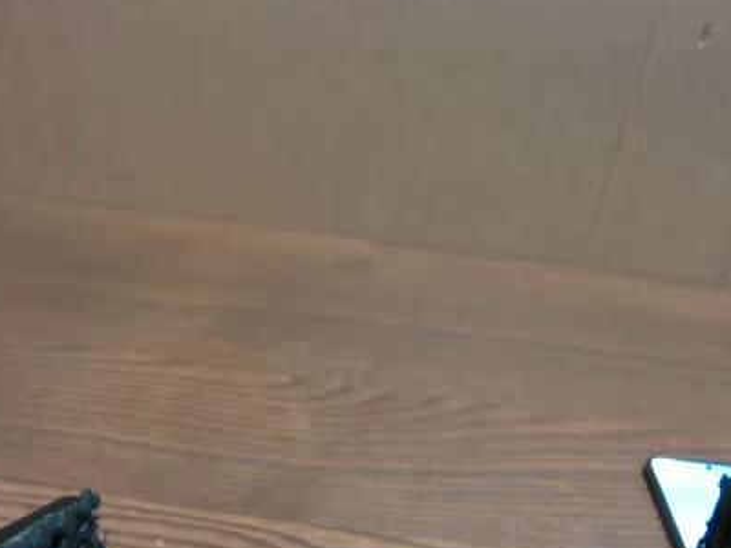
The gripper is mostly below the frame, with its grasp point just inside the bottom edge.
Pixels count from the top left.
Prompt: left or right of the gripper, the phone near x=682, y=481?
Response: right

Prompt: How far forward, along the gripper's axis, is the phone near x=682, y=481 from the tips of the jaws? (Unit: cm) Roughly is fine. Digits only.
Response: 20

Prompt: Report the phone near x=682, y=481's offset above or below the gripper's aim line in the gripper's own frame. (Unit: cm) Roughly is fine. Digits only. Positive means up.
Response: -16

